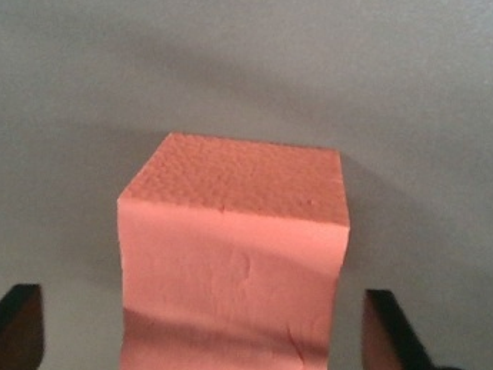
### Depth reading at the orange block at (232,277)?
14.0 cm

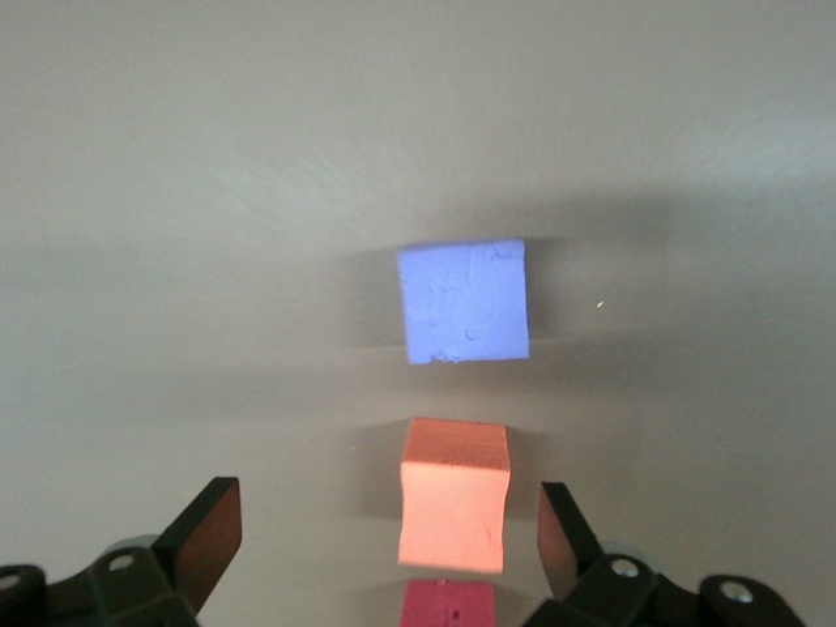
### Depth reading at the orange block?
27.4 cm

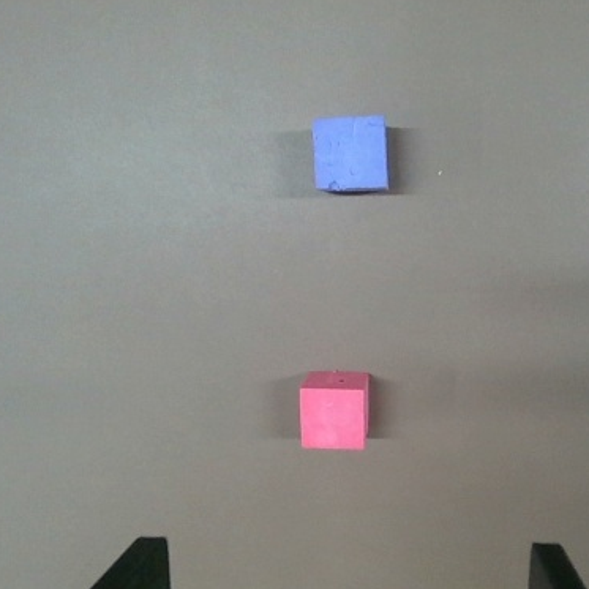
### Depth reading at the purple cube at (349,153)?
51.7 cm

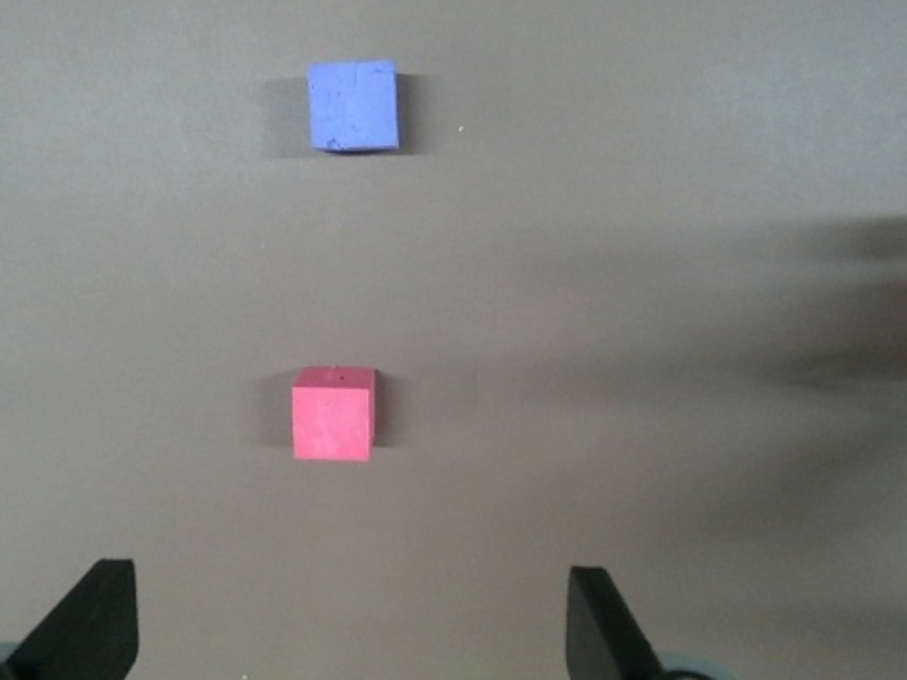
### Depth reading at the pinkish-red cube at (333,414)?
56.6 cm

